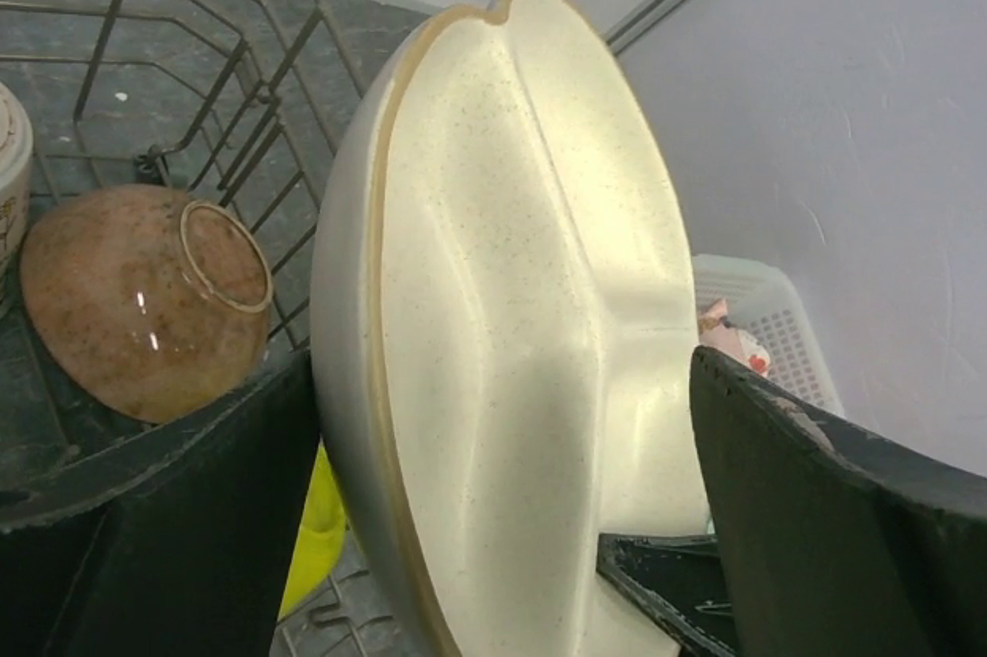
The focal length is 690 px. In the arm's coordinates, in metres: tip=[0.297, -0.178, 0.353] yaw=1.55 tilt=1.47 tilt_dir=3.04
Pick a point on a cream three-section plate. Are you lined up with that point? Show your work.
Cream three-section plate: at (504, 328)
Where the gripper would land if lowered vertically: (464, 386)
Offset right in the picture ≈ 0.011 m
Offset up in the picture ≈ 0.018 m
Picture right, in the arm's axes = (cos(yaw), sin(yaw)) = (cos(1.55), sin(1.55)) = (0.021, 1.000)
Picture up, in the arm's axes = (-sin(yaw), cos(yaw)) = (-1.000, 0.021)
Move = offset right × picture right + offset up × picture up = 0.011 × (0.021, 1.000) + 0.018 × (-1.000, 0.021) = (-0.018, 0.011) m
Goal = tip + move = (0.297, -0.178) + (-0.018, 0.011) = (0.279, -0.167) m
Length of the move = √((-0.018)² + 0.011²) = 0.021 m
Lined up (within 0.02 m)? 0.021 ≥ 0.02, so no
